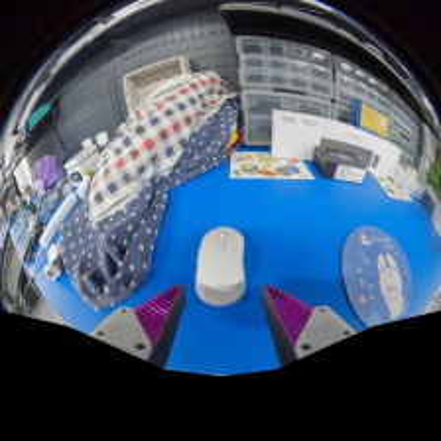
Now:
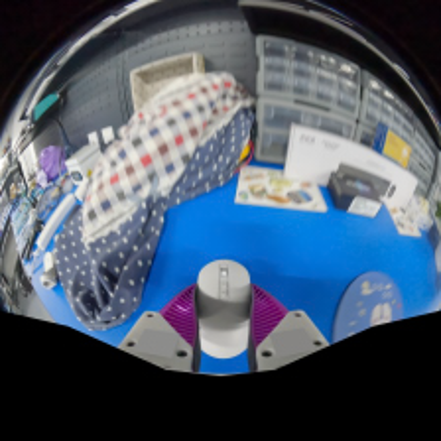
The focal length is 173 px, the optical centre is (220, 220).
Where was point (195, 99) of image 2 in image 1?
[187, 93]
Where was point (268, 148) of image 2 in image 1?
[254, 133]
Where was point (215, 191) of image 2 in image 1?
[211, 171]
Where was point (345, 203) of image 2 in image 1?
[330, 172]
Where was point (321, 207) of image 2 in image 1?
[309, 177]
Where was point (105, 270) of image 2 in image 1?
[113, 243]
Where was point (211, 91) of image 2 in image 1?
[200, 86]
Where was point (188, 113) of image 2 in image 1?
[182, 104]
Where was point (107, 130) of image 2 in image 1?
[101, 135]
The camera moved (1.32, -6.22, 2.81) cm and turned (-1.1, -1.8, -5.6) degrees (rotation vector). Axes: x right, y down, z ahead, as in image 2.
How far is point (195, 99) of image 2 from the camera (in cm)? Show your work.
Same point in image 1: (187, 93)
Lens distortion: too large to triangulate
Depth by eye: about 28.8 cm
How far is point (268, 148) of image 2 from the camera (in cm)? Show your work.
Same point in image 1: (254, 133)
Lens distortion: too large to triangulate
Depth by eye: about 43.0 cm
